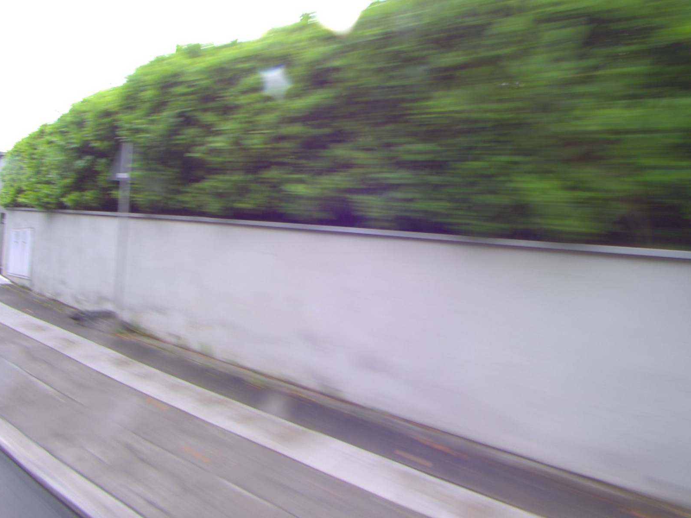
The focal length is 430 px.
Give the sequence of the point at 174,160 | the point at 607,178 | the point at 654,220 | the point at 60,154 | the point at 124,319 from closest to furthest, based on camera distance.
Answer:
the point at 607,178, the point at 654,220, the point at 174,160, the point at 124,319, the point at 60,154

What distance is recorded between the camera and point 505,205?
136 inches

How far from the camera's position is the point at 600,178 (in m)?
3.14

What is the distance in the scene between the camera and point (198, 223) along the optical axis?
5.71 metres

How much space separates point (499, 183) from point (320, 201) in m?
1.88

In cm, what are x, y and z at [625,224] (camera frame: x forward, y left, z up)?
(361, -242, 29)

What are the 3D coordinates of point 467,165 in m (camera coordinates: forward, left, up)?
(3.47, -1.00, 0.73)

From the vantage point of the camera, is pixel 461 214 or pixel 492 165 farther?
pixel 461 214

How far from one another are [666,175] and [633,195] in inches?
9.0

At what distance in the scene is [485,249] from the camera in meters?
3.62

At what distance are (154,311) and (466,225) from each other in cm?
470

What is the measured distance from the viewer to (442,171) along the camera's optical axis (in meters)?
3.71

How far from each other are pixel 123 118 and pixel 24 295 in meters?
5.24

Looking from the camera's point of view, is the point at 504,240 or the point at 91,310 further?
the point at 91,310

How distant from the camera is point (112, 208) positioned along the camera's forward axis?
28.1 feet

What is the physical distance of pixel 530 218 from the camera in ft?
11.4

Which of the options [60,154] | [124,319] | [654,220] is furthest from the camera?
[60,154]

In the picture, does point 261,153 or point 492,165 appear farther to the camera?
point 261,153

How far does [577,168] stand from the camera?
328cm

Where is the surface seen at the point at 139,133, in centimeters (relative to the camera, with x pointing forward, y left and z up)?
(588, 277, 162)

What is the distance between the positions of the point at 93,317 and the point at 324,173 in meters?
4.36

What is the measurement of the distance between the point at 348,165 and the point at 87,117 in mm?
4608

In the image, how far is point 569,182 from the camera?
3235 millimetres
